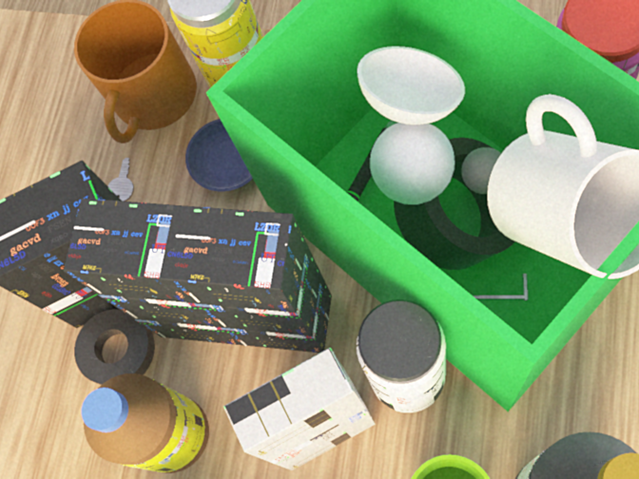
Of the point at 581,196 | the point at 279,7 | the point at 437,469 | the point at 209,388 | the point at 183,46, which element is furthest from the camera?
the point at 279,7

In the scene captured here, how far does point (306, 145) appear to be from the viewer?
0.760 m

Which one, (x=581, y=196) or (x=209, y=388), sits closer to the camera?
(x=581, y=196)

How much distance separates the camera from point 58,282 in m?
0.690

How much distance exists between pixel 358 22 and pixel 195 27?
0.145 m

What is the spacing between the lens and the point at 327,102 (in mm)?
734

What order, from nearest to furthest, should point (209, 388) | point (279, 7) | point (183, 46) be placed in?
point (209, 388), point (183, 46), point (279, 7)

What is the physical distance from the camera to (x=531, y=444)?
690mm

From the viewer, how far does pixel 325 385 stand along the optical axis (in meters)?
0.550

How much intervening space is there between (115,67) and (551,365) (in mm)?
531

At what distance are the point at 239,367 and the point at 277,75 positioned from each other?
0.897 feet

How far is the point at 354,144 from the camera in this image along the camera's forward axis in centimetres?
80.6

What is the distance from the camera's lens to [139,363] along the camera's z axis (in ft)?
2.445

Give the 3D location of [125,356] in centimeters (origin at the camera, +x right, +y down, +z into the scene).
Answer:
(-17.7, 10.7, 74.9)

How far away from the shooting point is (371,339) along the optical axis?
58.8 cm

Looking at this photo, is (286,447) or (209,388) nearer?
(286,447)

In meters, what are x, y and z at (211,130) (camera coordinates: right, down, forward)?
(-0.109, -0.110, 0.824)

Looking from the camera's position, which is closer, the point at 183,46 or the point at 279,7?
the point at 183,46

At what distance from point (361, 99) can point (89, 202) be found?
0.304 meters

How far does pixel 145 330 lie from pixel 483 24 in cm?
40.3

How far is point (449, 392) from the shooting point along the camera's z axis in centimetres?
71.5

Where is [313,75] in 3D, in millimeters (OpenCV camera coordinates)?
(-5, -137, 682)

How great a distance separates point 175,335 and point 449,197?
28.7 centimetres
